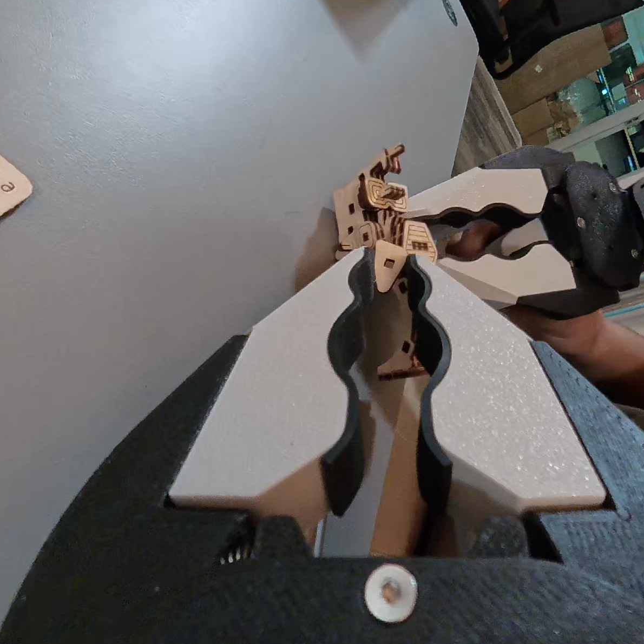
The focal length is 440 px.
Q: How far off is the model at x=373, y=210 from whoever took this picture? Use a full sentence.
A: In camera coordinates, the model at x=373, y=210 has a depth of 167 mm.
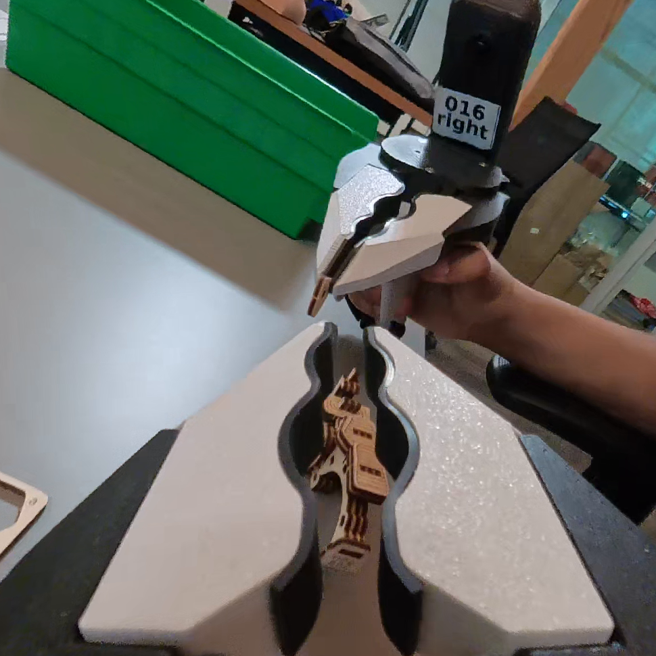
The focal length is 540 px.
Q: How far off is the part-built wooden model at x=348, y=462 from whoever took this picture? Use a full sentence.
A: In camera coordinates, the part-built wooden model at x=348, y=462 has a depth of 205 mm.
